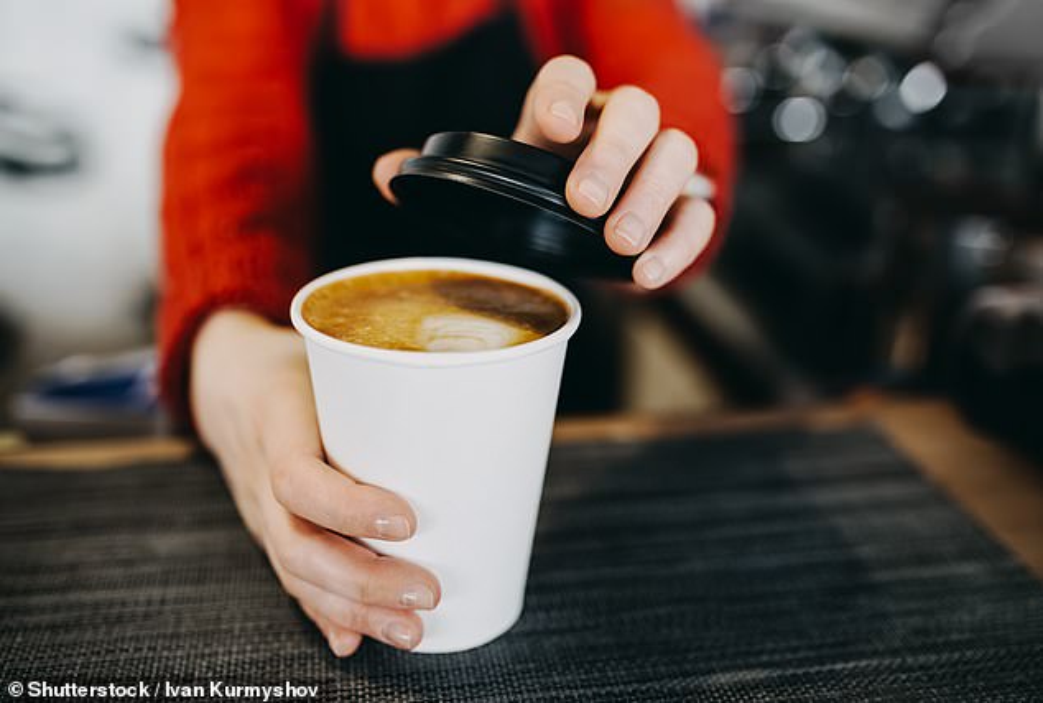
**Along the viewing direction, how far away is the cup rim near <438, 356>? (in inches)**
12.5 in

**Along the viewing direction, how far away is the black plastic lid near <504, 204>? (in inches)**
13.9 in

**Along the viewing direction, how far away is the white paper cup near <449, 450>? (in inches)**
13.3 in

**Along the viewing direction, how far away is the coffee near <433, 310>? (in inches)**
14.7 in

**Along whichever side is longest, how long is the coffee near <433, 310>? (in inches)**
3.6 in

